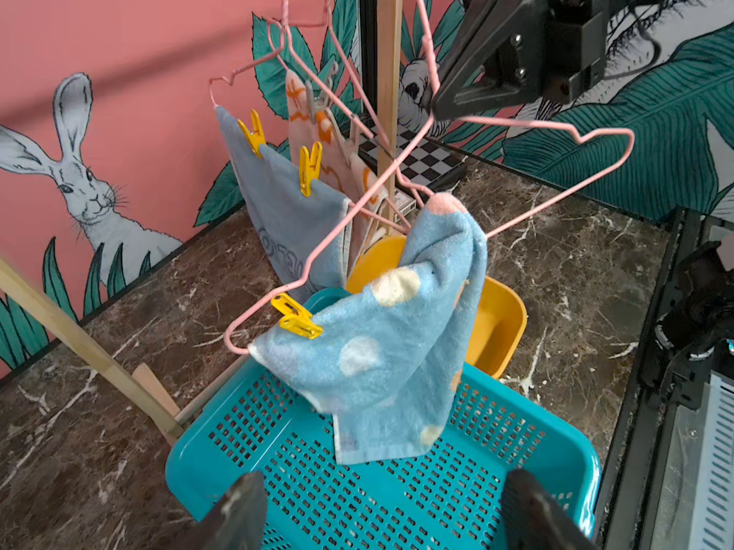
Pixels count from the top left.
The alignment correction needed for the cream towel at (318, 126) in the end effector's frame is 7.5cm left and 3.4cm up.
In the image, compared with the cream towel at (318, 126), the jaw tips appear lower.
